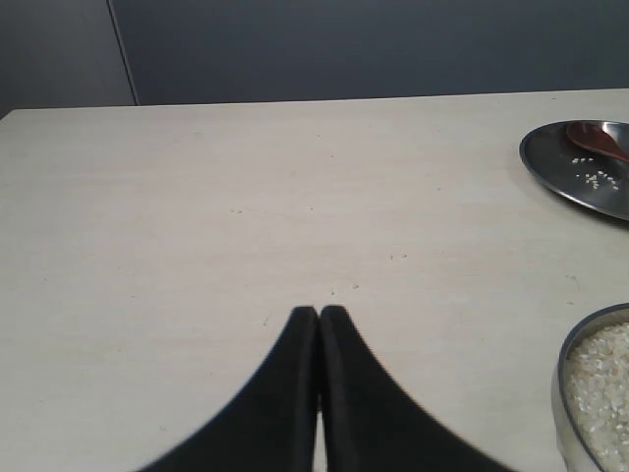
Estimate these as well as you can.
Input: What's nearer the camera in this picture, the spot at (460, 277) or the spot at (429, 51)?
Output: spot at (460, 277)
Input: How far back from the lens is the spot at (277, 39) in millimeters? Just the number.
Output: 837
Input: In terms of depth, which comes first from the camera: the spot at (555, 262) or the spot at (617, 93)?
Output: spot at (555, 262)
